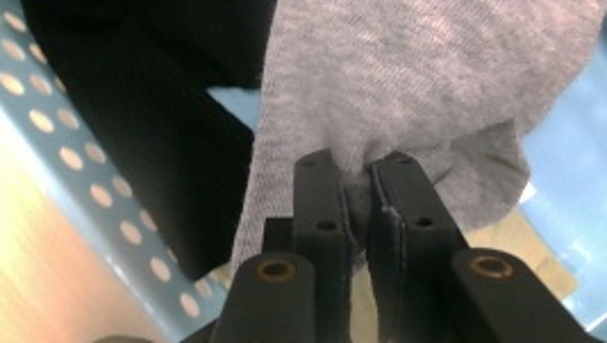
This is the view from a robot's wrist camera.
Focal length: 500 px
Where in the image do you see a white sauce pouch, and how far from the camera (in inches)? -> The camera can't see the white sauce pouch from here.
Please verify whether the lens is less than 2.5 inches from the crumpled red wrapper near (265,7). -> I can't spot any crumpled red wrapper.
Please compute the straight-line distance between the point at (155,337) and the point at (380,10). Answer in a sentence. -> It's about 7.5 inches.
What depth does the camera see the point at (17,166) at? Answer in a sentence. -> I'd say 9.0 inches.
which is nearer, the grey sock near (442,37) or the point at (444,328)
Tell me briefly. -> The point at (444,328).
